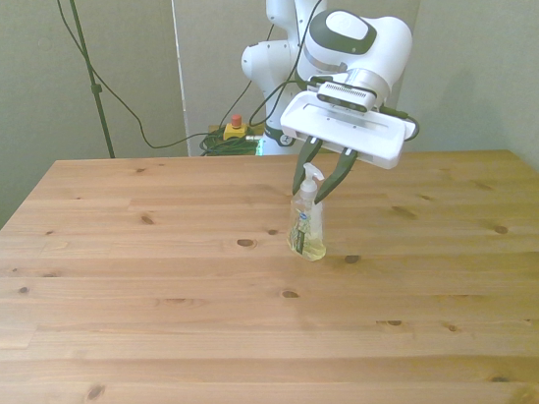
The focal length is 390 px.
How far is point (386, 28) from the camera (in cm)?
63.6
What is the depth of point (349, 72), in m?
0.628
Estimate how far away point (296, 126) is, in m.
0.638
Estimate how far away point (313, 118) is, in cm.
63.3
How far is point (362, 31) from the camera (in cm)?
61.7
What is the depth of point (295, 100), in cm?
65.4
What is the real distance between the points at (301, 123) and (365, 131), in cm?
10.1
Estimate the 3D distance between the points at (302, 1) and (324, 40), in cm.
19.5
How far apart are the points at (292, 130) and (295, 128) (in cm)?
1.0
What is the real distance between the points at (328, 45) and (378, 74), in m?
0.092
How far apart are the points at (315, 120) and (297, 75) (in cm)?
15.4
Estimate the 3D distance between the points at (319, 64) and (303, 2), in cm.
18.8
